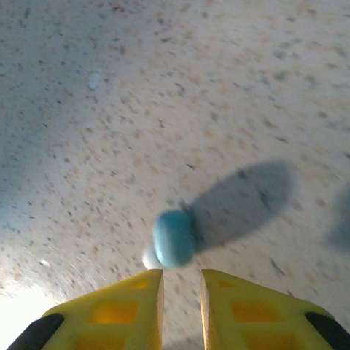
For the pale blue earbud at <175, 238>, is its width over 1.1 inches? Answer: No.
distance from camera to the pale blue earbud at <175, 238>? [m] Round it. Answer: 0.10
